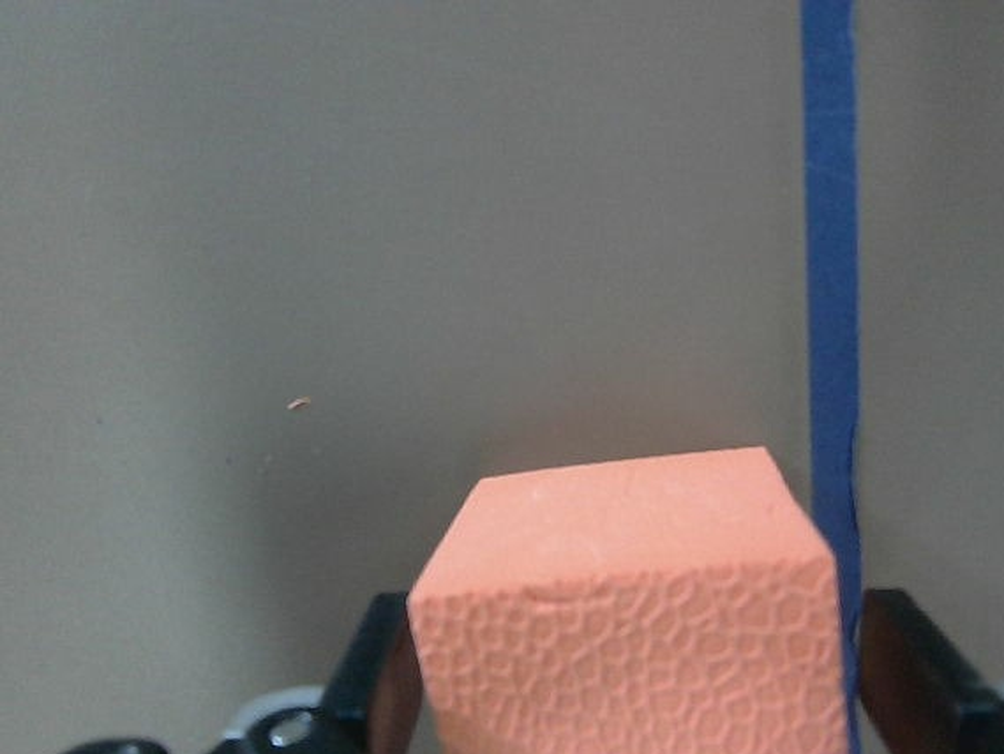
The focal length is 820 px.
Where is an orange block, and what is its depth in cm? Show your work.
Pixel: (625, 622)
Endpoints: (424, 678), (839, 644)
Span in the image = sqrt((839 - 424)^2 + (678 - 644)^2) = 416 px
Actual span ≈ 6.0 cm
Distance from the camera = focal length * actual span / span in the image = 820 * 6.0 / 416 = 11.8 cm
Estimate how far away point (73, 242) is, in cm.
17.0
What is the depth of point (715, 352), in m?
0.17
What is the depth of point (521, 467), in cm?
17.0
